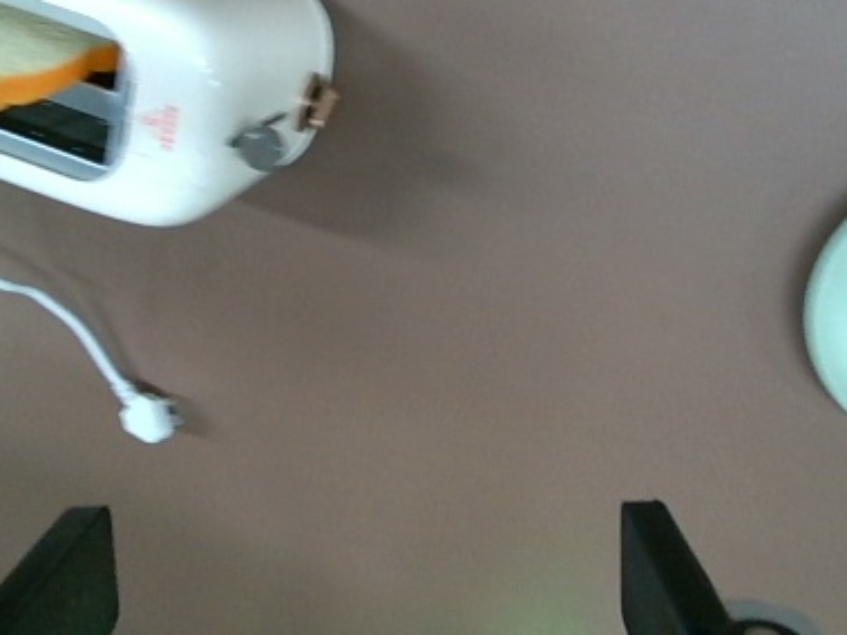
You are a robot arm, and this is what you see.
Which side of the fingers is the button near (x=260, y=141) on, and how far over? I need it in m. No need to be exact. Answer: left 0.08
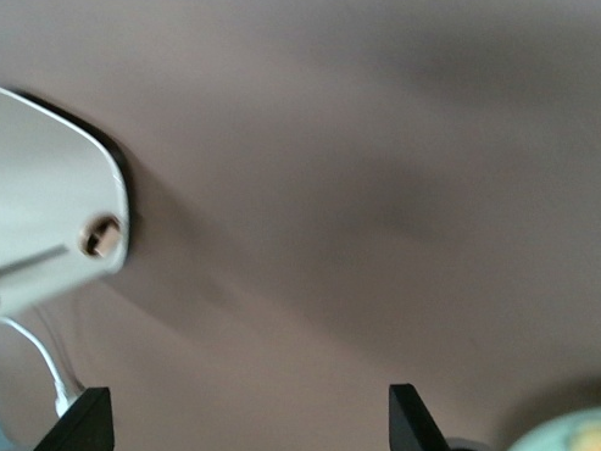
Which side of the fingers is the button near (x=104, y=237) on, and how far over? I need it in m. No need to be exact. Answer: left 0.14
